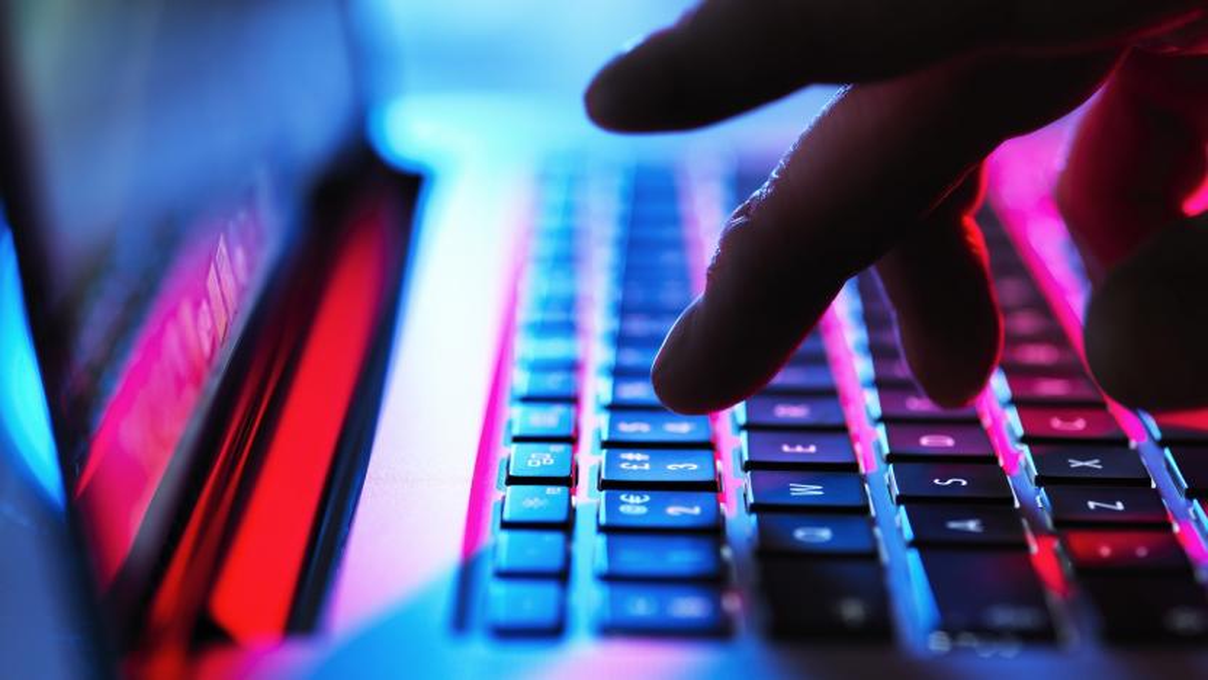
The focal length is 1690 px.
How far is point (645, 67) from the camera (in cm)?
17.5
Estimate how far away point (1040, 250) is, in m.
0.284
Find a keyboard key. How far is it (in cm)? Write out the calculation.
Location: (1104, 506)
Endpoints: (1041, 503), (1165, 509)
Apparent size = √((1165 - 1041)² + (509 - 503)²) = 124 px
Real size ≈ 1.5 cm
Distance from the camera = focal length · real size / apparent size = 1690 · 1.5 / 124 = 20.4 cm
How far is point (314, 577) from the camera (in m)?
0.199
